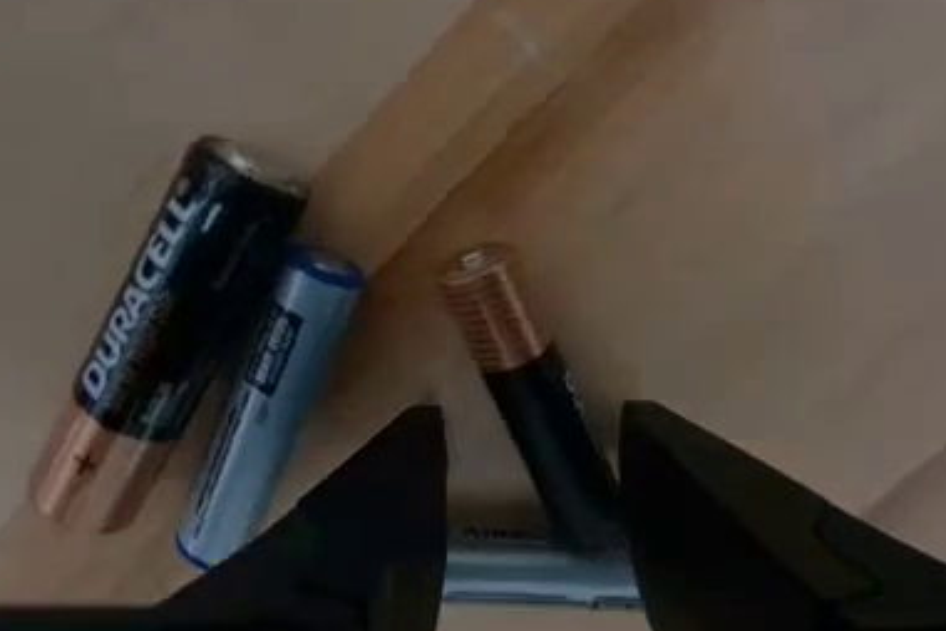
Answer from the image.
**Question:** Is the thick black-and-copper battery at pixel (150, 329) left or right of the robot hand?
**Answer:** Left, no doubt.

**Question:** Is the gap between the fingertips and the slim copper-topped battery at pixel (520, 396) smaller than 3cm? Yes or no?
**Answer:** yes

